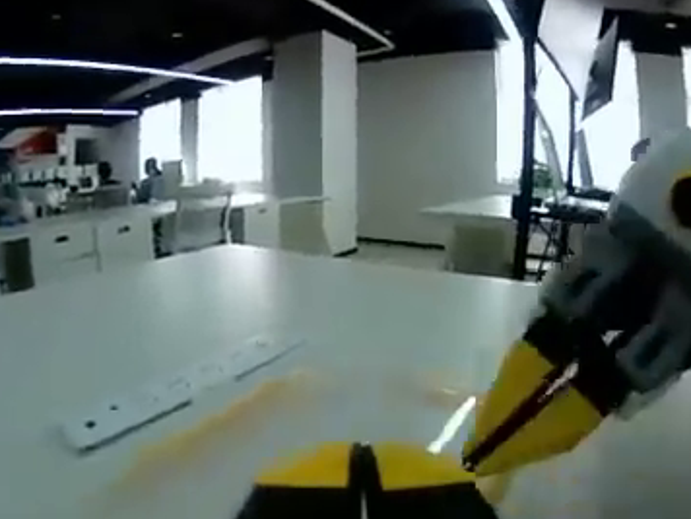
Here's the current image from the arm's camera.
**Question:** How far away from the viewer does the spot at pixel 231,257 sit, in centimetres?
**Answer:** 101.1

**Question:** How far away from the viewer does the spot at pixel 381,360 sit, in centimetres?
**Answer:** 44.7

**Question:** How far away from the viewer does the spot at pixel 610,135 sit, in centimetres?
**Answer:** 400.2

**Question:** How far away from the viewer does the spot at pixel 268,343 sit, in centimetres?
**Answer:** 49.5

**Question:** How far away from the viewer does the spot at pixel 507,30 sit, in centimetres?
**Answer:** 366.3

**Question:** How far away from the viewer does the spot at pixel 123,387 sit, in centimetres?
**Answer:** 36.2

